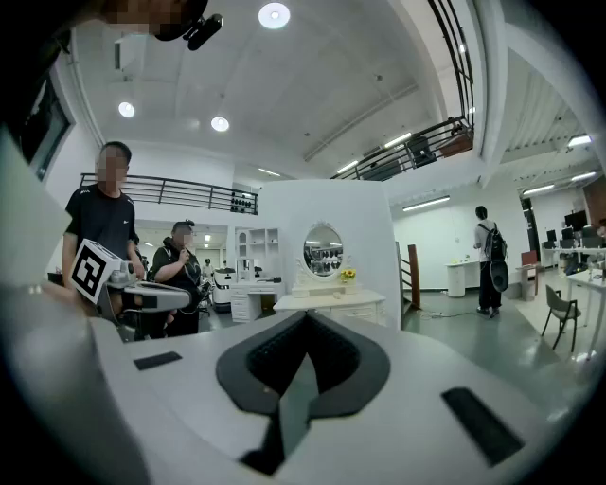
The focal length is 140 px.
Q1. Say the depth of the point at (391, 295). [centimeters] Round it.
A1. 145 cm

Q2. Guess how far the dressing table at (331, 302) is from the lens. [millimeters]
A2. 1181 mm

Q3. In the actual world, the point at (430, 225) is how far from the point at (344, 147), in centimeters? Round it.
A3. 482 cm

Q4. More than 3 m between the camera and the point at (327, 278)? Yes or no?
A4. no

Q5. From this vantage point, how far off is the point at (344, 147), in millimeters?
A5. 5624 mm

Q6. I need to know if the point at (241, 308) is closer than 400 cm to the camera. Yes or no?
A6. yes

